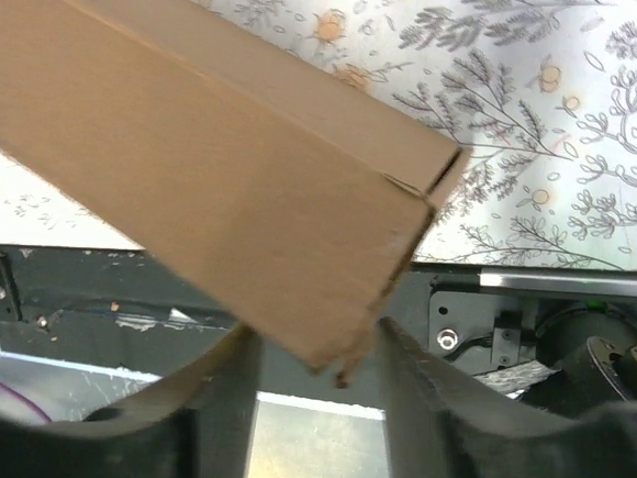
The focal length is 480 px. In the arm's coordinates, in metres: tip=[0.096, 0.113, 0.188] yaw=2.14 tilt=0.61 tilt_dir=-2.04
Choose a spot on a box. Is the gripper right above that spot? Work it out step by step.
Box: at (224, 158)
Spot straight below the gripper: (318, 327)
Error right in the picture ≈ -0.027 m
Error up in the picture ≈ 0.052 m
Picture right, in the arm's axes = (cos(yaw), sin(yaw)) = (cos(2.14), sin(2.14)) = (-0.539, 0.842)
Picture up, in the arm's axes = (-sin(yaw), cos(yaw)) = (-0.842, -0.539)
Move = error right × picture right + error up × picture up = -0.027 × (-0.539, 0.842) + 0.052 × (-0.842, -0.539) = (-0.029, -0.051) m
Target = tip + move = (0.096, 0.113) + (-0.029, -0.051) = (0.067, 0.062) m
Length of the move = √((-0.029)² + (-0.051)²) = 0.059 m
Lined up (within 0.02 m)? 0.059 ≥ 0.02, so no
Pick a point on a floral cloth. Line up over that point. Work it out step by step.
Floral cloth: at (605, 98)
Spot straight below the gripper: (318, 327)
Error right in the picture ≈ 0.100 m
Error up in the picture ≈ 0.065 m
Picture right, in the arm's axes = (cos(yaw), sin(yaw)) = (cos(2.14), sin(2.14)) = (-0.539, 0.842)
Picture up, in the arm's axes = (-sin(yaw), cos(yaw)) = (-0.842, -0.539)
Move = error right × picture right + error up × picture up = 0.100 × (-0.539, 0.842) + 0.065 × (-0.842, -0.539) = (-0.109, 0.049) m
Target = tip + move = (0.096, 0.113) + (-0.109, 0.049) = (-0.013, 0.162) m
Length of the move = √((-0.109)² + 0.049²) = 0.120 m
Lined up before the move (within 0.02 m)? 0.120 ≥ 0.02, so no
